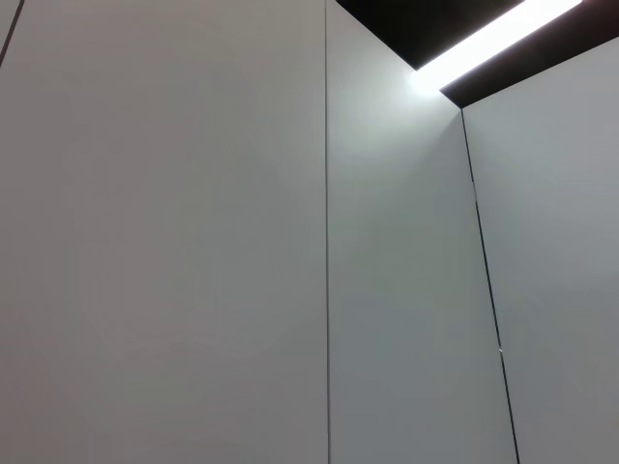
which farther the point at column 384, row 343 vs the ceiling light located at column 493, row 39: the ceiling light located at column 493, row 39
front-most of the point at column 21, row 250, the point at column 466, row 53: the point at column 21, row 250
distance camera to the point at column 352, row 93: 90.5 centimeters
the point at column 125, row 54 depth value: 59.1 centimeters
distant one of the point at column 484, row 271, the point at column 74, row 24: the point at column 484, row 271
